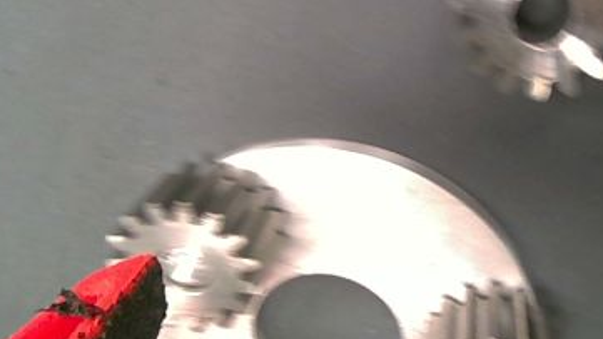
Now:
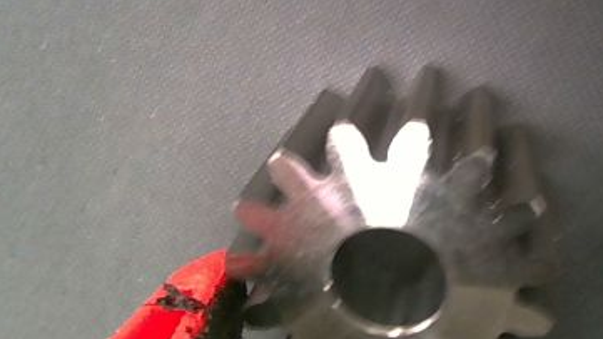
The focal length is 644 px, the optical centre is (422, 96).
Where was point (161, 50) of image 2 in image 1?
out of view
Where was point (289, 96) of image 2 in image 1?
out of view
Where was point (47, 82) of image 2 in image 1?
out of view
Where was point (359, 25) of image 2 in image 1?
out of view
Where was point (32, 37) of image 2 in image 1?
out of view
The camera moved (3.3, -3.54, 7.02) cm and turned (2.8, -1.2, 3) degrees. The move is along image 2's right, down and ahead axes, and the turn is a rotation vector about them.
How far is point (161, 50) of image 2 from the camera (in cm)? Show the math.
Match in image 1: out of view, so can't triangulate
Depth ≈ 9.7 cm
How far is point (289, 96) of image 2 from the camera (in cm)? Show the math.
Match in image 1: out of view, so can't triangulate
Depth ≈ 9.7 cm
